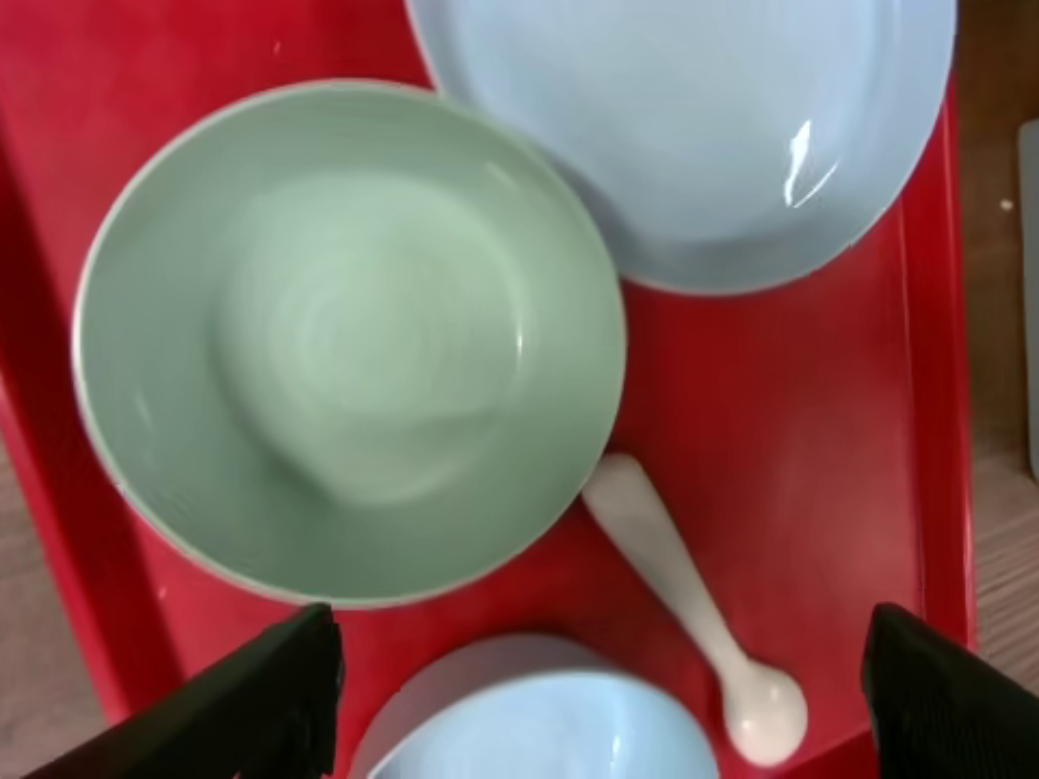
Q1. Determine whether the pale-green bowl at [351, 334] is narrower than 30 centimetres.
A1. Yes.

Q2. Give an estimate of the distance between the white spoon at [674, 585] and the light-blue plate at [685, 109]. In centimetres, please. Round it.
A2. approx 16 centimetres

